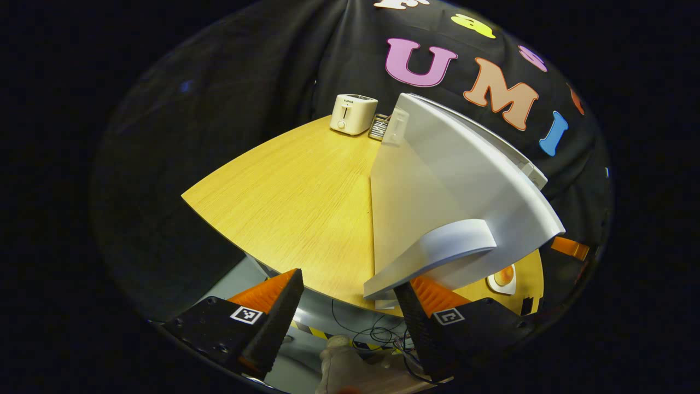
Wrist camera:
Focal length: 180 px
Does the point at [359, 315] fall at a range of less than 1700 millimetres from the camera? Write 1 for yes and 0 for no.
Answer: 1
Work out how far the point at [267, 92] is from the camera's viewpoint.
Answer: Roughly 488 millimetres
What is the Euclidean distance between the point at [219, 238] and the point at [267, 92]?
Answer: Roughly 732 millimetres
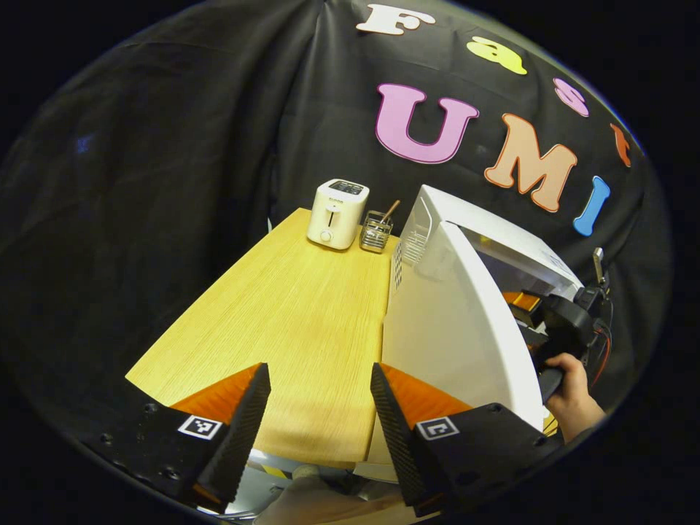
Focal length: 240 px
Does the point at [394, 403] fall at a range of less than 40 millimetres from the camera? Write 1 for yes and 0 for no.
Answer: 0
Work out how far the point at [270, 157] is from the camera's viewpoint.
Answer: Roughly 697 millimetres
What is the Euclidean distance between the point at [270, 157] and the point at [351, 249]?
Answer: Roughly 462 millimetres
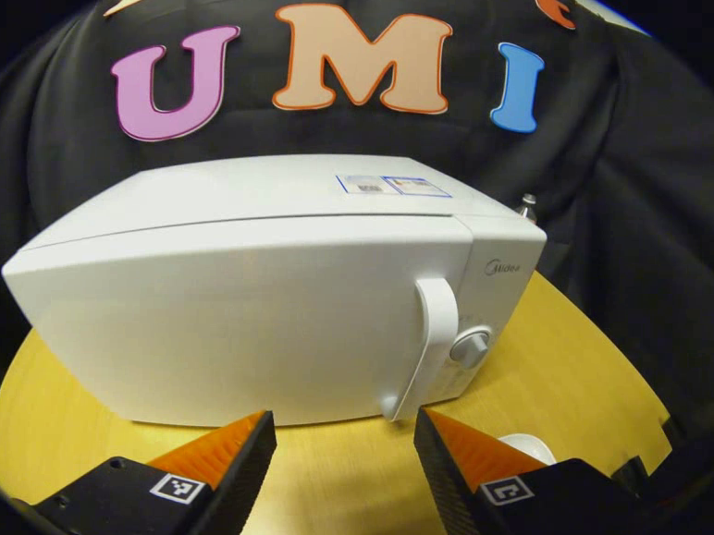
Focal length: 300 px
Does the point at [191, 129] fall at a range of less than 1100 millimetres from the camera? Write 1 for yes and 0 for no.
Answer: 1
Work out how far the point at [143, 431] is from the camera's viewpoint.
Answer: Roughly 218 millimetres
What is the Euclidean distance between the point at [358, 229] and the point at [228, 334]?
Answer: Roughly 111 millimetres
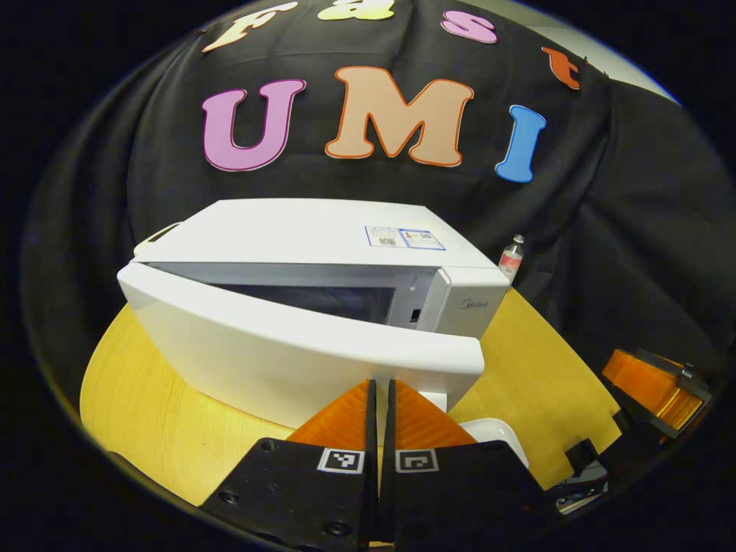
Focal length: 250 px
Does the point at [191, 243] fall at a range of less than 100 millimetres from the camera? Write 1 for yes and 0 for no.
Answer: 0
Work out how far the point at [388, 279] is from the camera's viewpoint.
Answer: Roughly 227 millimetres
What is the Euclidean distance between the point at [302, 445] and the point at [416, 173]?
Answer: Roughly 650 millimetres
